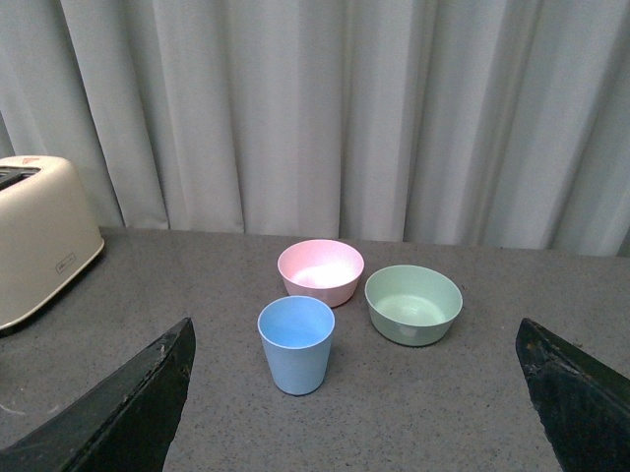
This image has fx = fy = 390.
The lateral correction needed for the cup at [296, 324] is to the left.
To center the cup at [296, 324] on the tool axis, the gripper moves 3 centimetres to the left and 23 centimetres down.
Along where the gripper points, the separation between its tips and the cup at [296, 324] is 26 centimetres.
